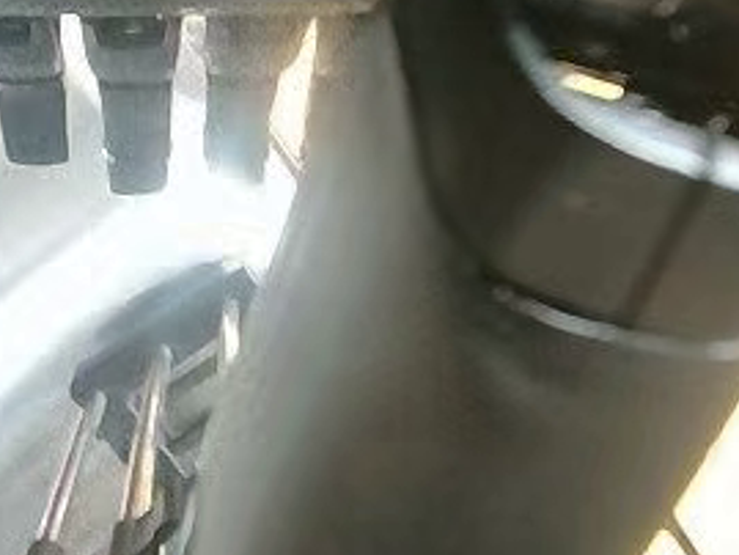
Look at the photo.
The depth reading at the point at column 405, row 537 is 67 millimetres.
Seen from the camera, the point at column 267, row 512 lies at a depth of 70 millimetres.
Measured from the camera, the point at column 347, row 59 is 61 millimetres away.
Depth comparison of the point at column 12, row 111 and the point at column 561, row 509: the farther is the point at column 12, row 111.
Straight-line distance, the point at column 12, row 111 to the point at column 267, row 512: 90 millimetres.
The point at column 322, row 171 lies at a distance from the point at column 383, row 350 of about 14 millimetres.
